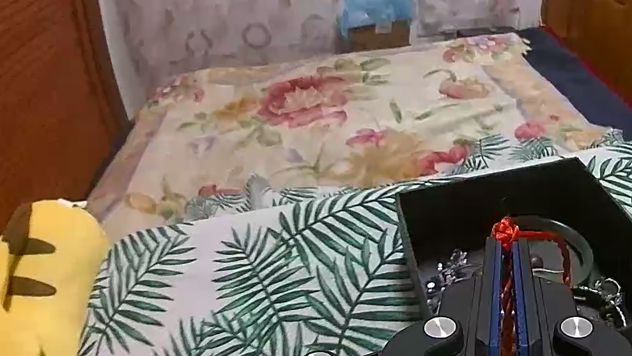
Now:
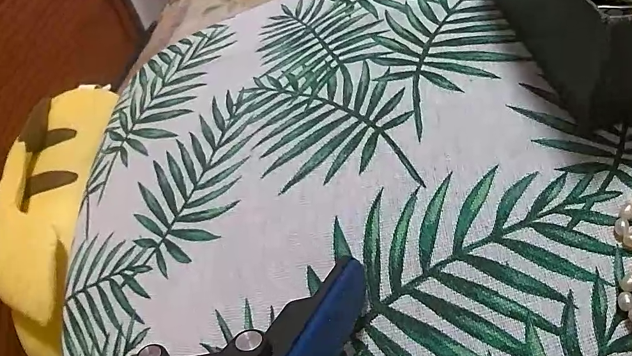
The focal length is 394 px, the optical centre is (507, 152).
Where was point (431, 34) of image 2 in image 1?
[353, 303]
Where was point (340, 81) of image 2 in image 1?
[279, 341]
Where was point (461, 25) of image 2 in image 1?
[377, 296]
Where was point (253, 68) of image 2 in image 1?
[210, 300]
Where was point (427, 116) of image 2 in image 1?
out of view
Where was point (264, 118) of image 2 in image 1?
out of view
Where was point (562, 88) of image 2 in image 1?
out of view
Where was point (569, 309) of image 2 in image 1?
out of view
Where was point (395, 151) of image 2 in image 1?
out of view
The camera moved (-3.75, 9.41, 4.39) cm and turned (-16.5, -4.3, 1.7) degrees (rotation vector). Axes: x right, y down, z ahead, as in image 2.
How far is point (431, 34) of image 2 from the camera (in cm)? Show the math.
Match in image 1: (353, 303)
Lens distortion: too large to triangulate
Estimated depth: about 20.5 cm
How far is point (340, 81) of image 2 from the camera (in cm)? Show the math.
Match in image 1: (279, 341)
Lens distortion: too large to triangulate
Estimated depth: about 18.3 cm
